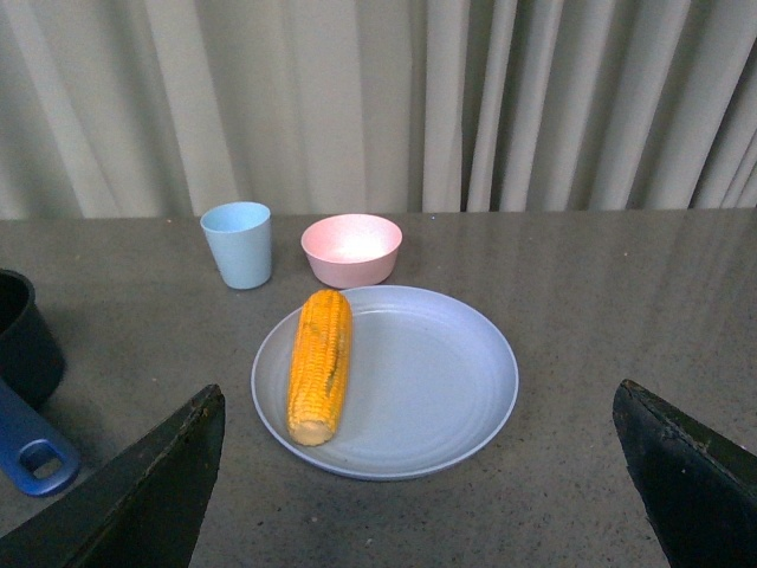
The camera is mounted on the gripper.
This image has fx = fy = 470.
Measure the straight-line distance from the corn at (321, 366) to the plate at (439, 378). Tell me briefly.
roughly 11.0 cm
Estimate how far from the lens the corn is. Tell me briefly.
About 37.2 cm.
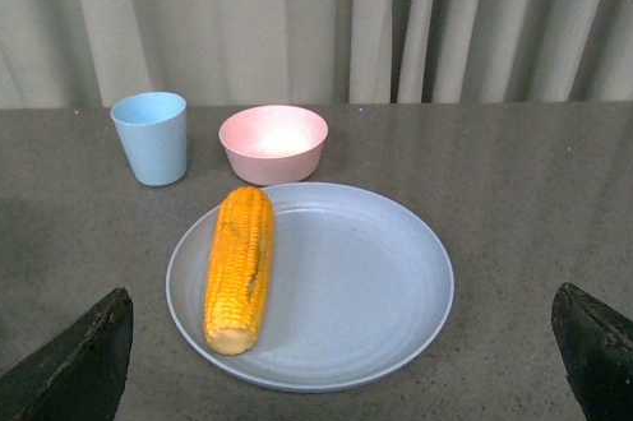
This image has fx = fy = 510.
Measure the straight-line distance from the corn at (241, 268) to the plate at (363, 282). Tell me briefly.
roughly 10.6 cm
Estimate how far from the lens the plate is. Tell me briefly.
About 41.7 cm.
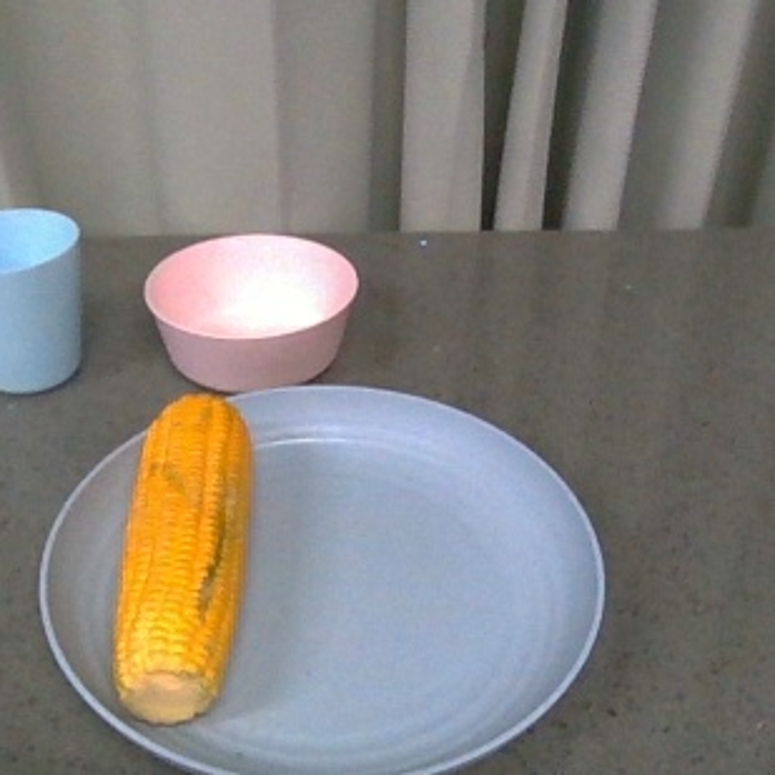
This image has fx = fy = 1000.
Measure the straight-line distance from the corn at (186, 555) to the pale blue plate at (457, 583). Tell me briefly.
roughly 11.7 cm
Estimate how far from the lens the pink bowl is. Tell me briefly.
About 60.3 cm.
